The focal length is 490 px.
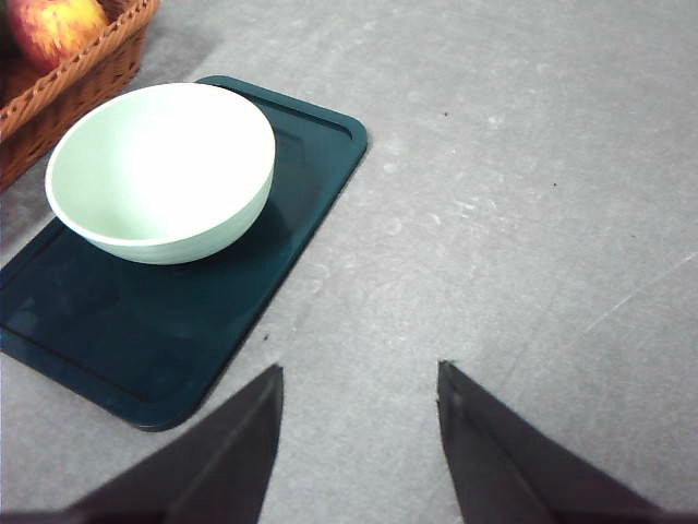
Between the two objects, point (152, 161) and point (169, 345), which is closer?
point (169, 345)

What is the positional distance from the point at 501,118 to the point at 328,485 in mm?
310

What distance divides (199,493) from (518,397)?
0.24 meters

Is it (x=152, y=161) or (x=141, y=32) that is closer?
(x=152, y=161)

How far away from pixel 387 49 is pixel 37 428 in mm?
399

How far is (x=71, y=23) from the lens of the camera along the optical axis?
1.184 ft

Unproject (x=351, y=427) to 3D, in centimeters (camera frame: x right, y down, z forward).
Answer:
(-0.4, 9.2, 27.4)

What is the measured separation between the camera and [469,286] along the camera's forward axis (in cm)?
32.2

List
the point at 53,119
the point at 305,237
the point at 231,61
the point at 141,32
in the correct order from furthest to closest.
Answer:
the point at 231,61 → the point at 141,32 → the point at 53,119 → the point at 305,237

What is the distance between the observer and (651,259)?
1.098ft

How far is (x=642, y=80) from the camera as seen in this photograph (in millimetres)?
437

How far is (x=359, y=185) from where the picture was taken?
36.9cm

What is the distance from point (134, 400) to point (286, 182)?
0.18m

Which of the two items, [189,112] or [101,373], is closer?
[101,373]

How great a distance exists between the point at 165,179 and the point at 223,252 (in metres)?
0.07

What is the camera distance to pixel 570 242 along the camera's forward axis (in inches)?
13.43

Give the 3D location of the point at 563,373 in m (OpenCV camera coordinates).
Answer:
(0.120, 0.066, 0.290)

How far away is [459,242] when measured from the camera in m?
0.34

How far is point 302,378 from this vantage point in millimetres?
288

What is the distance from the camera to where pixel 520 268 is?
1.083ft

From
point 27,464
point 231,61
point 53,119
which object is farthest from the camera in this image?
point 231,61

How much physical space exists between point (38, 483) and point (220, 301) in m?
0.13

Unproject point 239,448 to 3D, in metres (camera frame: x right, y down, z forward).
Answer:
(-0.021, 0.034, 0.089)
